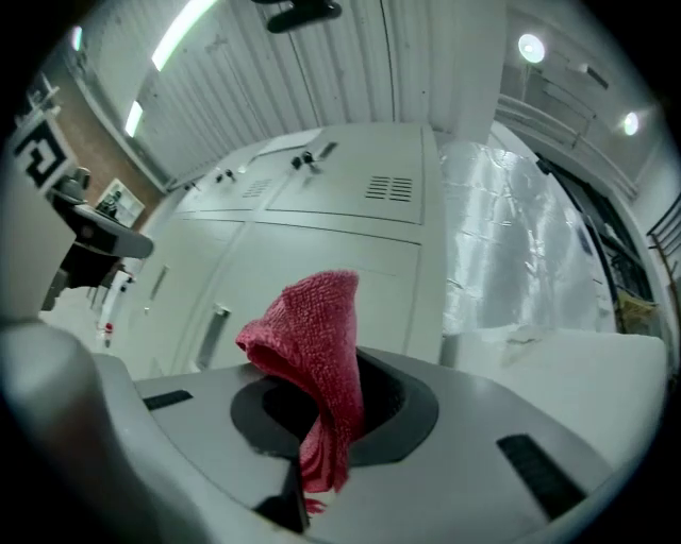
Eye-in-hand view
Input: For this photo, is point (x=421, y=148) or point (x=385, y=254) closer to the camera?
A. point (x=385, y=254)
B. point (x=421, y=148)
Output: A
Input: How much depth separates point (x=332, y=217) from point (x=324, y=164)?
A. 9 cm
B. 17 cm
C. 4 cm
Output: A
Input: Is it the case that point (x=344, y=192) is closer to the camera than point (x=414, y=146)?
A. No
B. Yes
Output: B
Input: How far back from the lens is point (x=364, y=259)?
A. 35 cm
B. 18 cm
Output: B
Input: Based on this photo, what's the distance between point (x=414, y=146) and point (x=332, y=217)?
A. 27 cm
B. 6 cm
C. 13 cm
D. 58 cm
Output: A
